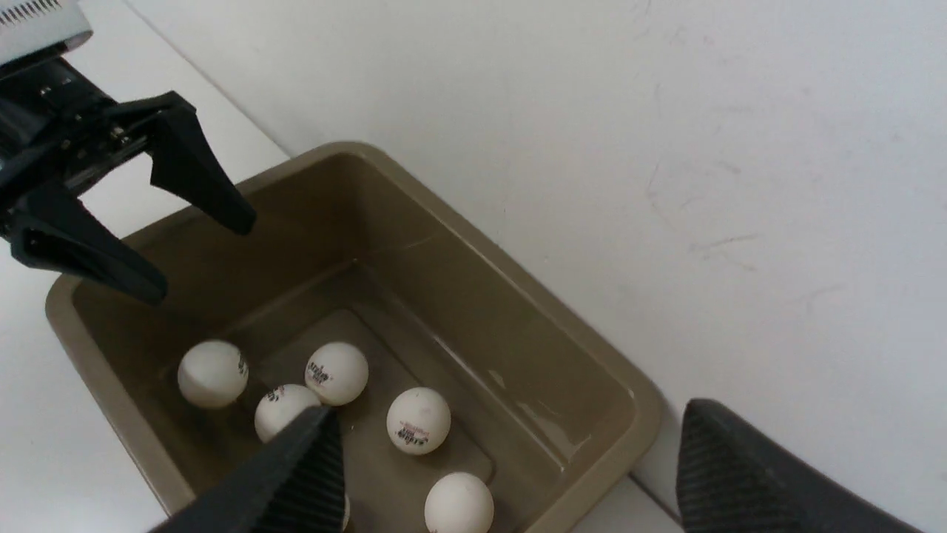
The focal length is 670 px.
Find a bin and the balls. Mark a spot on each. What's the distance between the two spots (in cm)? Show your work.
Bin: at (591, 371), depth ≈ 39.2 cm
Balls: at (418, 420), depth ≈ 40.5 cm
Difference in the image plane ≈ 10.7 cm
Depth difference = 40.5 - 39.2 = 1.3 cm
Distance = √(difference in the image plane² + depth difference²) = √(10.7² + 1.3²) = 10.8 cm
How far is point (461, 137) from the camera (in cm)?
40.0
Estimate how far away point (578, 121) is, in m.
0.321
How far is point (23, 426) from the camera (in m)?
0.431
